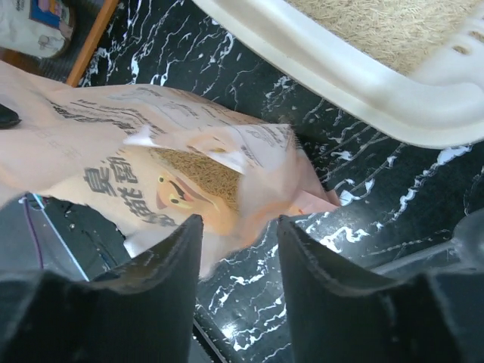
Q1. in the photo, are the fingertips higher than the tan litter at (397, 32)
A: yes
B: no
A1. B

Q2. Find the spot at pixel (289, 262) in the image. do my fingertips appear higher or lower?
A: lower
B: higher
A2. B

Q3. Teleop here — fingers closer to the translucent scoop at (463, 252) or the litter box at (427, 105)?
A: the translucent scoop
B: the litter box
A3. B

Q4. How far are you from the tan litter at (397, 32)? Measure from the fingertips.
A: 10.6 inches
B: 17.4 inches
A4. A

